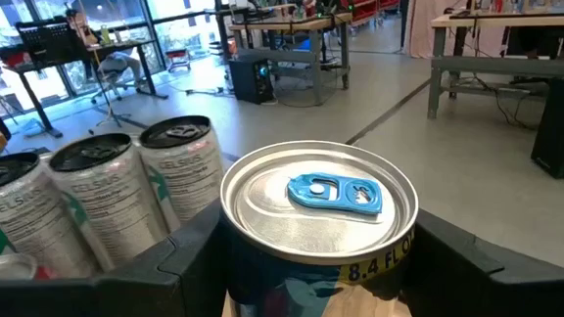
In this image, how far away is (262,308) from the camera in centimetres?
7.7

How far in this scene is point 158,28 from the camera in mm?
4417

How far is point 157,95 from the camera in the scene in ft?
13.768

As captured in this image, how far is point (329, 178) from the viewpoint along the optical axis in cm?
9.2

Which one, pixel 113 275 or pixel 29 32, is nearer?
pixel 113 275

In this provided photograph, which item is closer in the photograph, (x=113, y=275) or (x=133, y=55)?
(x=113, y=275)

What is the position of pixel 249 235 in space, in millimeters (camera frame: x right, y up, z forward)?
(-7, -17, 72)

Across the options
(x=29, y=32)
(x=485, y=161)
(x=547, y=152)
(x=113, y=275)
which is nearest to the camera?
(x=113, y=275)

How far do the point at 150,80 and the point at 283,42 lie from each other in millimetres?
1848

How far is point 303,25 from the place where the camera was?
9.867 feet

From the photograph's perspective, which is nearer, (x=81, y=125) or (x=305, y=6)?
(x=305, y=6)

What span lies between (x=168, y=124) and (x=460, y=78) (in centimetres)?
307.3

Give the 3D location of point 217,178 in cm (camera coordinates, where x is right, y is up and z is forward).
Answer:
(-4.9, -1.5, 24.4)

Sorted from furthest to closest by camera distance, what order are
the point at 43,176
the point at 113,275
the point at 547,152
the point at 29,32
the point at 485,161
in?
the point at 29,32 > the point at 485,161 > the point at 547,152 > the point at 43,176 > the point at 113,275

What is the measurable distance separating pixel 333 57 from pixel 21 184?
3.963 meters

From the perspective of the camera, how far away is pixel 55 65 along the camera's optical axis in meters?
3.239

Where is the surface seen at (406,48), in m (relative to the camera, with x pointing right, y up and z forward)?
(1.734, 1.530, 4.373)

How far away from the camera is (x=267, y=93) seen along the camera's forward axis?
360.3 centimetres

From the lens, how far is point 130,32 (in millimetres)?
4163

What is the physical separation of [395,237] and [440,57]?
2.793 meters

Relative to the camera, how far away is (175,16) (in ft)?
14.503

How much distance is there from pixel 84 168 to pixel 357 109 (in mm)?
3064

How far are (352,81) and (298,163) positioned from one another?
3.926 m
